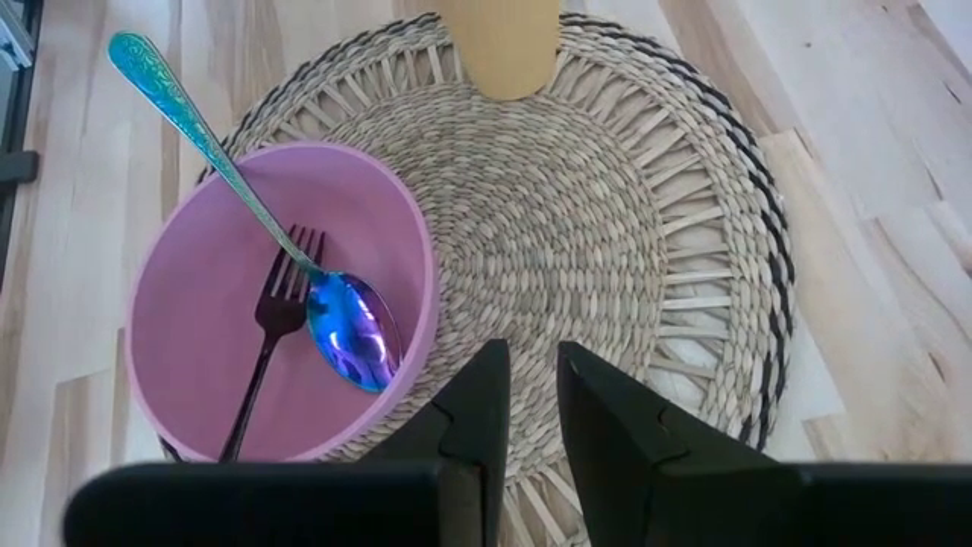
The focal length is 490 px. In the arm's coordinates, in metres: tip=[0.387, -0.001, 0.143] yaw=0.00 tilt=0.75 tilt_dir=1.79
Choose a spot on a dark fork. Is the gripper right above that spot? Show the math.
Dark fork: at (280, 315)
Going straight down, the gripper lands at: (568, 419)
Gap right in the picture ≈ -0.143 m
Gap up in the picture ≈ 0.050 m
Picture right, in the arm's axes = (cos(yaw), sin(yaw)) = (cos(0.00), sin(0.00)) = (1.000, 0.000)
Picture up, in the arm's axes = (-sin(yaw), cos(yaw)) = (0.000, 1.000)
Move = gap right * picture right + gap up * picture up = -0.143 * (1.000, 0.000) + 0.050 * (0.000, 1.000) = (-0.143, 0.050) m
New position = tip + move = (0.387, -0.001) + (-0.143, 0.050) = (0.244, 0.049) m
Distance to move = sqrt((-0.143)^2 + 0.050^2) = 0.151 m
Lined up (within 0.02 m)? 0.151 >= 0.02, so no
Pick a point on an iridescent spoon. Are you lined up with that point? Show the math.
Iridescent spoon: at (342, 328)
Going straight down, the gripper lands at: (568, 419)
Gap right in the picture ≈ -0.109 m
Gap up in the picture ≈ 0.042 m
Picture right, in the arm's axes = (cos(yaw), sin(yaw)) = (cos(0.00), sin(0.00)) = (1.000, 0.000)
Picture up, in the arm's axes = (-sin(yaw), cos(yaw)) = (0.000, 1.000)
Move = gap right * picture right + gap up * picture up = -0.109 * (1.000, 0.000) + 0.042 * (0.000, 1.000) = (-0.109, 0.042) m
New position = tip + move = (0.387, -0.001) + (-0.109, 0.042) = (0.278, 0.041) m
Distance to move = sqrt((-0.109)^2 + 0.042^2) = 0.117 m
Lined up (within 0.02 m)? 0.117 >= 0.02, so no
